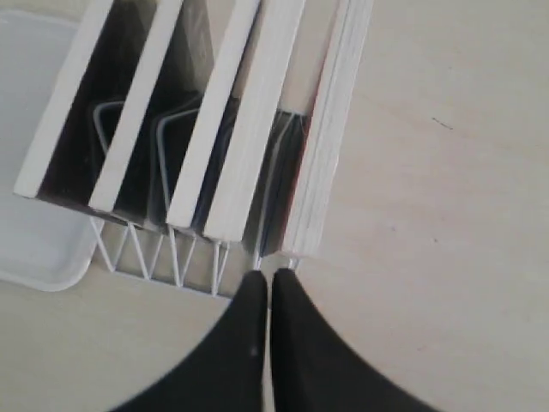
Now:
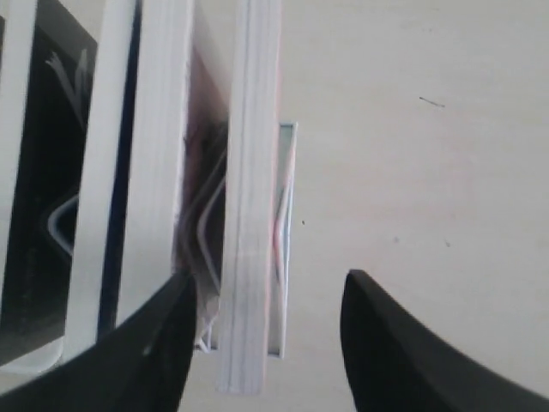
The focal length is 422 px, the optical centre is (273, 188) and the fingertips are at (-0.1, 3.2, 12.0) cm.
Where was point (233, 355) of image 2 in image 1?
[297, 232]
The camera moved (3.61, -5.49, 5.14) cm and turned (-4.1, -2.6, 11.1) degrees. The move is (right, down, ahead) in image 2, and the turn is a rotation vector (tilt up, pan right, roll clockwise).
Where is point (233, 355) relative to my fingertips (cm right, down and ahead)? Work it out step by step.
Same point in image 1: (297, 232)
Lens distortion: small
Without the rotation = (297, 232) rotated by (4.1, 2.6, -11.1) degrees = (321, 195)
Parallax in y = 195 - 355 = -160 px
Pixels from centre = 195 - 188 = 7 px
Depth = (focal length * move down - pixels from centre * move ahead) / parallax = (422 * (-5.49) - 7 * 5.14) / (-160) = (-2316.78 - 35.98) / (-160) = -2352.76 / (-160) = 14.7 cm
Right of the camera = (x - centre x) * depth / focal length = (233 - 273) * 14.7 / 422 = -1.4 cm
Down from the camera = (y - centre y) * depth / focal length = (355 - 188) * 14.7 / 422 = 5.8 cm
From the fingertips = (right, down, depth) - fingertips = (-1.4, 5.8, 14.7) - (-0.1, 3.2, 12.0) = (-1.3, 2.6, 2.7) cm
Would the fingertips close on that exact spot? no
